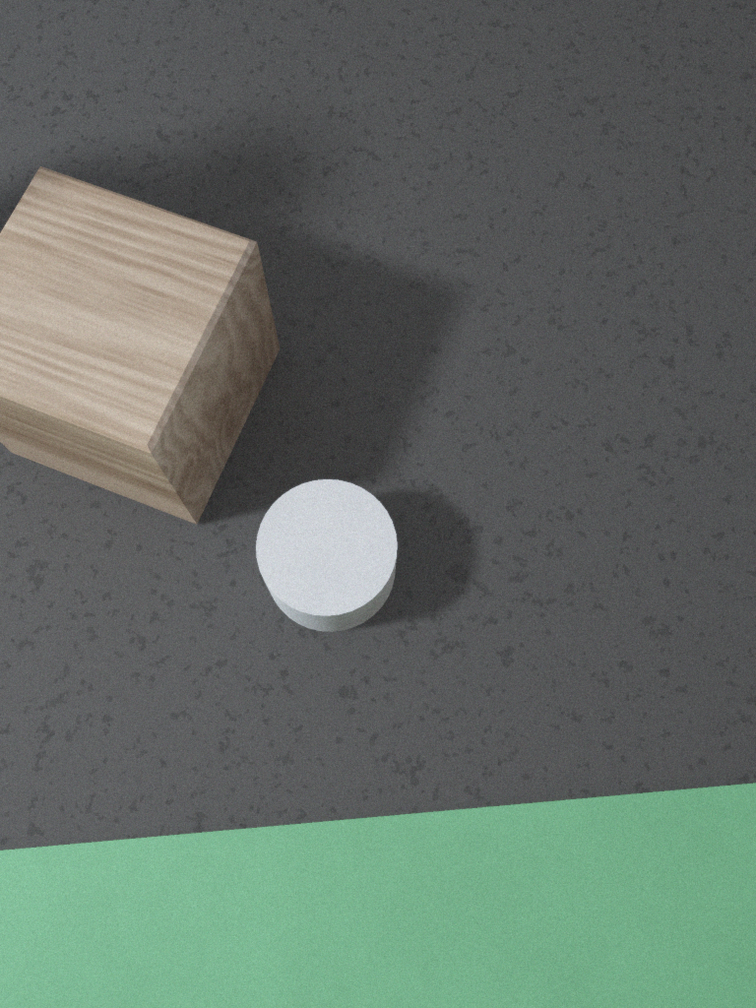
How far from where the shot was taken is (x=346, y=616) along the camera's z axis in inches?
9.57

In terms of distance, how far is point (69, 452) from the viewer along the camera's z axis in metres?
0.245

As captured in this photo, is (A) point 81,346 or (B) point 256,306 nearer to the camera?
(A) point 81,346

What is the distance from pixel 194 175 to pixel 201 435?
0.110 m

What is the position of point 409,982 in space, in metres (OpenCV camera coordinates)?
(0.008, 0.119, 0.232)

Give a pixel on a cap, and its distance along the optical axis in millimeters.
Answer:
(328,554), 243 millimeters

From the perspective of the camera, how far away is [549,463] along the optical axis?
0.276 metres

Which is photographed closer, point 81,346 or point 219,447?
point 81,346

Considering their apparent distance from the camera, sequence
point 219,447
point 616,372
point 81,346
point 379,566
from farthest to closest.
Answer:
point 616,372 > point 219,447 > point 379,566 > point 81,346

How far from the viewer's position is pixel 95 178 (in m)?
0.306

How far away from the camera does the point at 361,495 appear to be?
0.813ft

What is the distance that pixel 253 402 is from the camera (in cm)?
27.9

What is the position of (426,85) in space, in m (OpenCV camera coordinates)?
(0.017, -0.142, 0.317)

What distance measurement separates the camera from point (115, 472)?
246 mm

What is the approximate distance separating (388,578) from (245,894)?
88 mm

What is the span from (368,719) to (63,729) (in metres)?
0.083

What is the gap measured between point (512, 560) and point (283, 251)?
122mm

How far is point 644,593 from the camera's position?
264 mm
